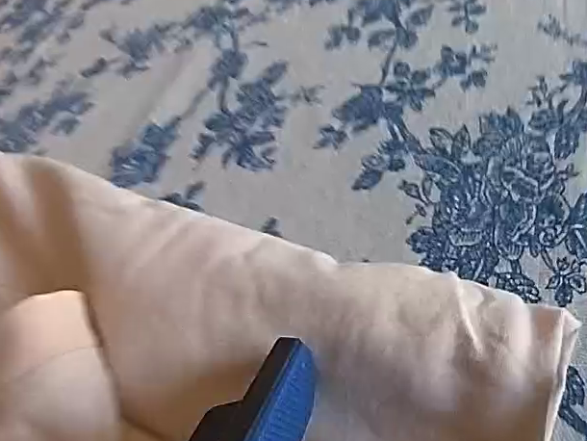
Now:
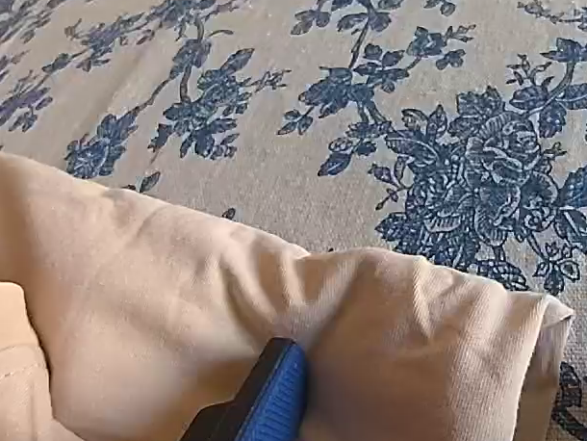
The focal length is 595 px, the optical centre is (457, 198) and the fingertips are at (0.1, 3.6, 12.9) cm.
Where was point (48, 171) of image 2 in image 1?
[92, 180]
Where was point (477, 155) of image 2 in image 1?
[498, 174]
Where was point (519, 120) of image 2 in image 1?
[536, 142]
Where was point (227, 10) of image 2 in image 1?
[261, 21]
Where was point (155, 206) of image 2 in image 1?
[194, 217]
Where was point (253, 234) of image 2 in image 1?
[285, 246]
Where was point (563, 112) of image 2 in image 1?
[577, 134]
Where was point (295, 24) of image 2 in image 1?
[328, 39]
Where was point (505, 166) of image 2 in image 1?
[523, 185]
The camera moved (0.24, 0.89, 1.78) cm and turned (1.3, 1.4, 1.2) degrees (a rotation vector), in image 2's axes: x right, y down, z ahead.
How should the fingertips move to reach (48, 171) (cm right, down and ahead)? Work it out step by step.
In image 1: (92, 180)
Lens distortion: too large to triangulate
Estimated depth ≈ 14.6 cm
Right of the camera ≈ -12.2 cm
Down from the camera ≈ -0.8 cm
From the fingertips = (right, down, depth) - fingertips = (-12.2, -0.8, 14.6) - (0.1, 3.6, 12.9) = (-12.3, -4.4, 1.7) cm
If I closed now, would that point be between the fingertips? no
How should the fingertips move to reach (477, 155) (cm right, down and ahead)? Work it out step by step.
In image 1: (498, 174)
Lens distortion: small
Without the rotation = (498, 174) rotated by (-1.3, -1.4, -1.2) degrees = (483, 187)
Disparity in y = 187 - 155 = 32 px
Pixels from centre = 187 - 198 = -11 px
Depth = (focal length · move down - pixels from centre · move ahead) / disparity = (595 · 0.89 - (-11) · 1.78) / 32 = (529.55 - (-19.58)) / 32 = 549.13 / 32 = 17.2 cm
Right of the camera = (x - centre x) · depth / focal length = (477 - 457) · 17.2 / 595 = 0.6 cm
Down from the camera = (y - centre y) · depth / focal length = (155 - 198) · 17.2 / 595 = -1.2 cm
From the fingertips = (right, down, depth) - fingertips = (0.6, -1.2, 17.2) - (0.1, 3.6, 12.9) = (0.5, -4.8, 4.3) cm
If I closed now, would that point be between the fingertips? no
